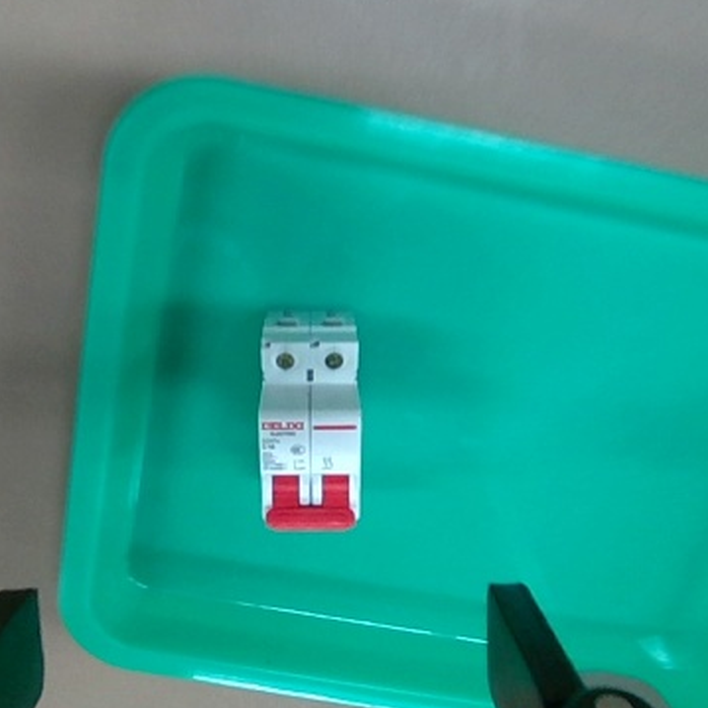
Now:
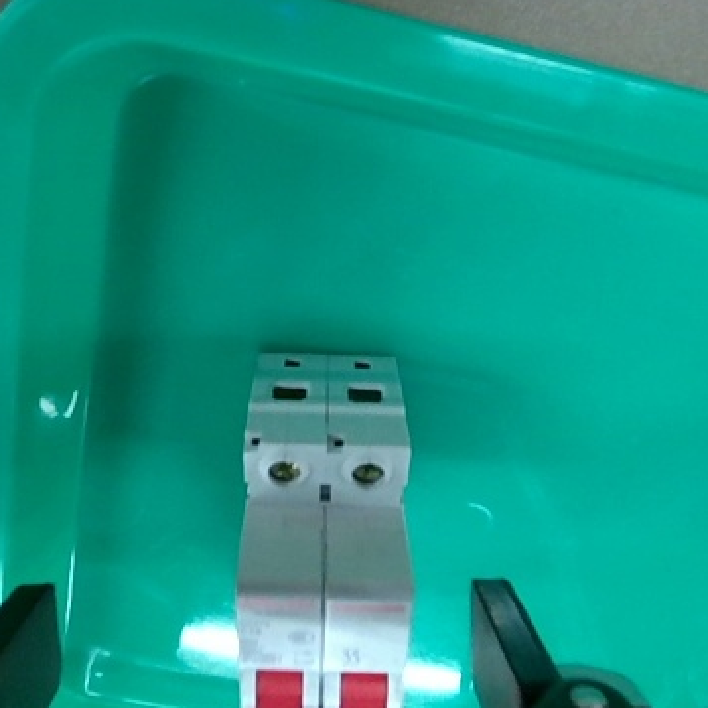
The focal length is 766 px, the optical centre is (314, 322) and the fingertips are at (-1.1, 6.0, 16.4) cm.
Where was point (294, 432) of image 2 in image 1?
[290, 338]
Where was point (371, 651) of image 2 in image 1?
[339, 460]
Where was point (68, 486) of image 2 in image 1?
[142, 409]
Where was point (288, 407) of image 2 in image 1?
[286, 329]
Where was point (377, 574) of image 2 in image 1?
[341, 410]
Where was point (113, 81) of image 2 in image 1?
[183, 147]
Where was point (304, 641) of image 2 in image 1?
[300, 453]
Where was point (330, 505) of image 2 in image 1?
[313, 384]
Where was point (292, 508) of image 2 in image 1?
[290, 385]
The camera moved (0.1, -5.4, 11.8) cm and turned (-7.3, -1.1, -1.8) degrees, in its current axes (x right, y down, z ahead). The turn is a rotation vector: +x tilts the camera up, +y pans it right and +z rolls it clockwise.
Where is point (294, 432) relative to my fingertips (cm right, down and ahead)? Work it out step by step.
Match in image 1: (290, 338)
Lens distortion: small
Corrected for the turn = (290, 338) rotated by (7.3, 1.1, 1.8) degrees = (306, 240)
Parallax in y = 240 − 432 = -192 px
Pixels from centre = 240 − 322 = -82 px
Depth = (focal length × move down − pixels from centre × move ahead) ÷ parallax = (766 × (-5.4) − (-82) × 11.8) ÷ (-192) = (-4136.4 − (-967.6)) ÷ (-192) = -3168.8 ÷ (-192) = 16.5 cm
Right of the camera = (x − centre x) × depth ÷ focal length = (294 − 314) × 16.5 ÷ 766 = -0.4 cm
Down from the camera = (y − centre y) × depth ÷ focal length = (432 − 322) × 16.5 ÷ 766 = 2.4 cm
From the fingertips = (right, down, depth) − fingertips = (-0.4, 2.4, 16.5) − (-1.1, 6.0, 16.4) = (0.7, -3.6, 0.1) cm
Between the fingers? no
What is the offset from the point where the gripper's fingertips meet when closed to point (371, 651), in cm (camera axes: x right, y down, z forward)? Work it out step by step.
Match in image 1: (339, 460)
Lens distortion: small
Corrected for the turn = (339, 460) rotated by (7.3, 1.1, 1.8) degrees = (351, 362)
Parallax in y = 362 − 651 = -289 px
Pixels from centre = 362 − 322 = 40 px
Depth = (focal length × move down − pixels from centre × move ahead) ÷ parallax = (766 × (-5.4) − 40 × 11.8) ÷ (-289) = (-4136.4 − 472) ÷ (-289) = -4608.4 ÷ (-289) = 15.9 cm
Right of the camera = (x − centre x) × depth ÷ focal length = (371 − 314) × 15.9 ÷ 766 = 1.2 cm
Down from the camera = (y − centre y) × depth ÷ focal length = (651 − 322) × 15.9 ÷ 766 = 6.8 cm
From the fingertips = (right, down, depth) − fingertips = (1.2, 6.8, 15.9) − (-1.1, 6.0, 16.4) = (2.3, 0.8, -0.5) cm
Between the fingers? maybe
